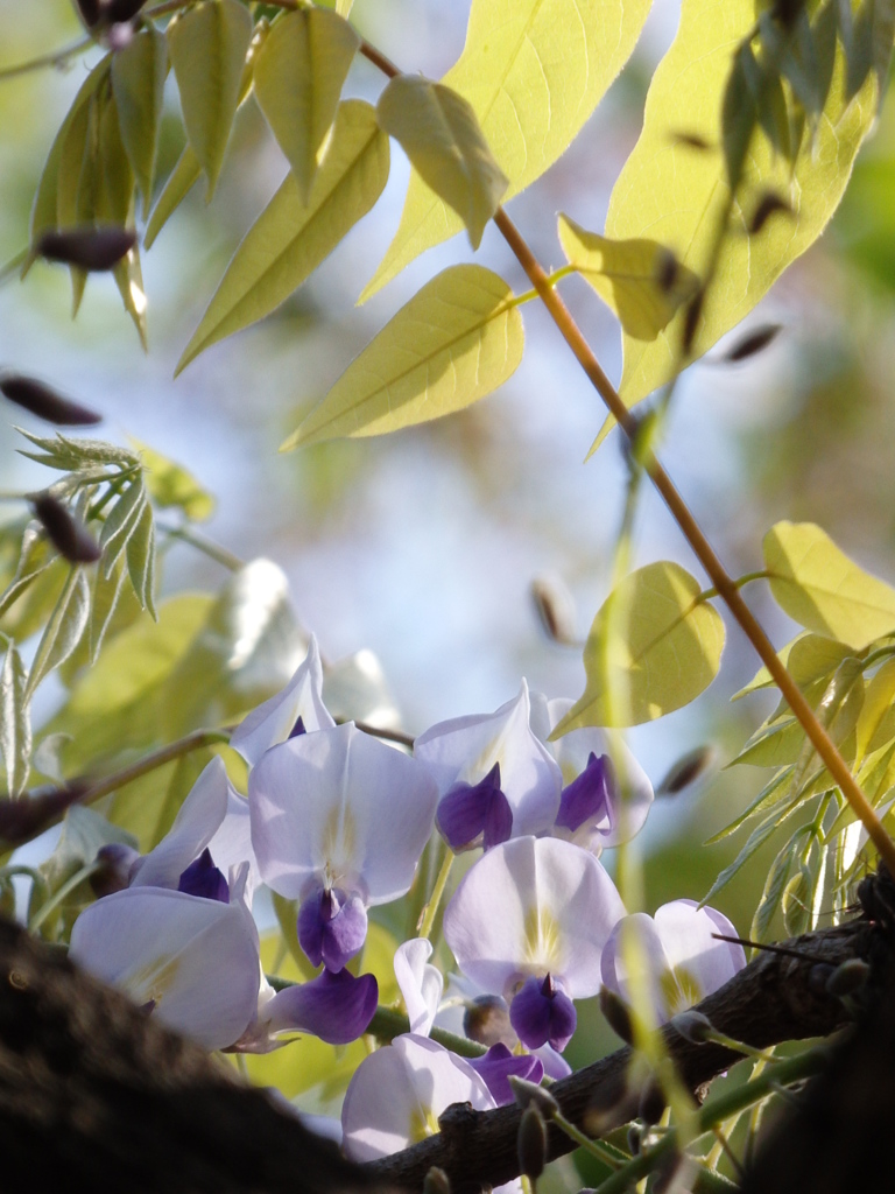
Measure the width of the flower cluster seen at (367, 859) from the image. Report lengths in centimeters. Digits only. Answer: 7.9
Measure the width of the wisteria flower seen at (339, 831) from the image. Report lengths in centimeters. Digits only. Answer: 2.2
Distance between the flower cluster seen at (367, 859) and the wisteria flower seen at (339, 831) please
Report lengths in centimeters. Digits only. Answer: 0.5
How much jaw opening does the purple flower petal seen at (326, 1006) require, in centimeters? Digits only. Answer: 0.9
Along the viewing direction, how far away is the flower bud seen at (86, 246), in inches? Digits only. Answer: 8.1
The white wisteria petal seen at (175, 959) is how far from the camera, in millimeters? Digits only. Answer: 206
